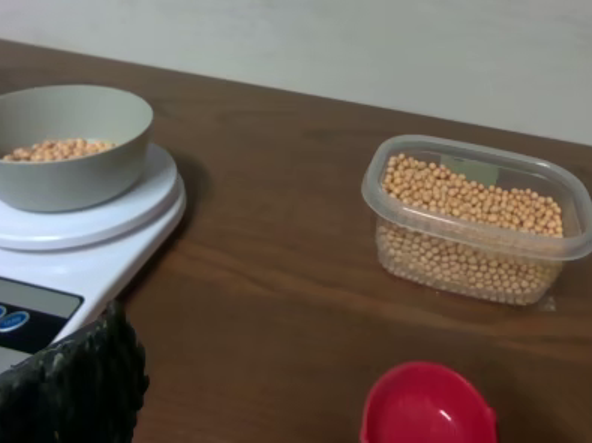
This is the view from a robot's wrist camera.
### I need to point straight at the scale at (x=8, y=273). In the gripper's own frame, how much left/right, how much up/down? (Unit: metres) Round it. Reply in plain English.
The sideways and vertical offset from the gripper's axis to the scale at (x=8, y=273) is 0.22 metres to the left and 0.10 metres down.

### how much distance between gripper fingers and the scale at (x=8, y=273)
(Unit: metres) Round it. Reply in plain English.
The distance separating the scale at (x=8, y=273) from the fingertips is 0.29 metres.

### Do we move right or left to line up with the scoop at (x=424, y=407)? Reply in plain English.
In this image, the scoop at (x=424, y=407) sits on the gripper's right.

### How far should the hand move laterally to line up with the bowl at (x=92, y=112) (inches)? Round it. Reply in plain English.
The sideways correction needed to align the end effector with the bowl at (x=92, y=112) is 8 inches to the left.

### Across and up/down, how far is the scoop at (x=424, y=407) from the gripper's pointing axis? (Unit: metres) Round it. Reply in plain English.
The in-plane displacement from the gripper axis to the scoop at (x=424, y=407) amounts to 0.03 metres to the right and 0.15 metres down.

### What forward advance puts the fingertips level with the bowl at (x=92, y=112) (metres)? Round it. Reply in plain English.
The axial distance from the jaws to the bowl at (x=92, y=112) is 0.29 metres.

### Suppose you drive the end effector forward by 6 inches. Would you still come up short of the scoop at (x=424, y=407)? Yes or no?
no

